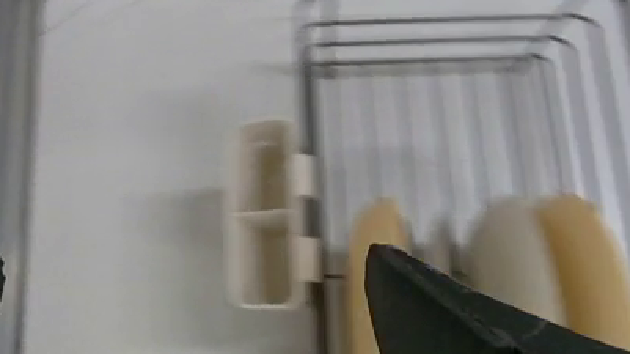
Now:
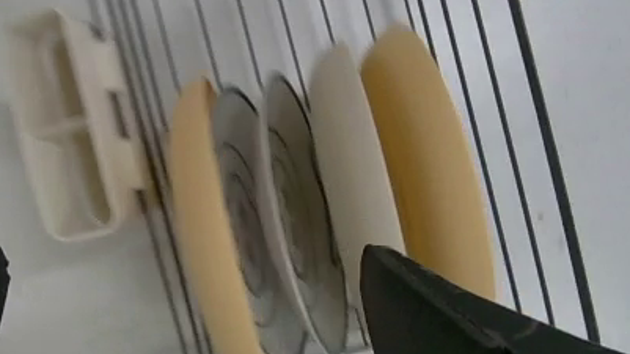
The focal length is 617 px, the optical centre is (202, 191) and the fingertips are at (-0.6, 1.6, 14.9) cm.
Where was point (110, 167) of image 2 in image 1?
[297, 254]
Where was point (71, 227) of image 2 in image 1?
[254, 299]
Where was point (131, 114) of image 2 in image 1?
[319, 219]
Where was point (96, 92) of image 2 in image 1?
[299, 192]
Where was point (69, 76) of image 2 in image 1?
[278, 176]
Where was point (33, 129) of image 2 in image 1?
[238, 211]
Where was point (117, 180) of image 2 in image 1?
[300, 266]
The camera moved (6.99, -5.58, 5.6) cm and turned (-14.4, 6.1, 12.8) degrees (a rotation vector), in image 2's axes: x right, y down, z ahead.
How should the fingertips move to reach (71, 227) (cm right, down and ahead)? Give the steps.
Same point in image 1: (254, 299)
Lens distortion: small
Corrected for the turn = (254, 299) rotated by (14.4, -6.1, -12.8) degrees = (193, 137)
Disparity in x = 193 − 71 = 122 px
Pixels from centre = 193 − 202 = -9 px
Depth = (focal length × move right − pixels from centre × move ahead) / disparity = (617 × 6.99 − (-9) × 5.6) / 122 = (4312.83 − (-50.4)) / 122 = 4363.23 / 122 = 35.8 cm
Right of the camera = (x − centre x) × depth / focal length = (71 − 202) × 35.8 / 617 = -7.6 cm
Down from the camera = (y − centre y) × depth / focal length = (227 − 191) × 35.8 / 617 = 2.1 cm
Offset = (right, down, depth) − fingertips = (-7.6, 2.1, 35.8) − (-0.6, 1.6, 14.9) = (-7.0, 0.5, 20.9) cm
Between the fingers? no
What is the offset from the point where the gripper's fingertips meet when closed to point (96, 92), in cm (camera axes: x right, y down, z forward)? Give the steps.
Same point in image 1: (299, 192)
Lens distortion: small
Corrected for the turn = (299, 192) rotated by (14.4, -6.1, -12.8) degrees = (215, 21)
Disparity in x = 215 − 96 = 119 px
Pixels from centre = 215 − 202 = 13 px
Depth = (focal length × move right − pixels from centre × move ahead) / disparity = (617 × 6.99 − 13 × 5.6) / 119 = (4312.83 − 72.8) / 119 = 4240.03 / 119 = 35.6 cm
Right of the camera = (x − centre x) × depth / focal length = (96 − 202) × 35.6 / 617 = -6.1 cm
Down from the camera = (y − centre y) × depth / focal length = (92 − 191) × 35.6 / 617 = -5.7 cm
Offset = (right, down, depth) − fingertips = (-6.1, -5.7, 35.6) − (-0.6, 1.6, 14.9) = (-5.5, -7.3, 20.7) cm
Between the fingers? no
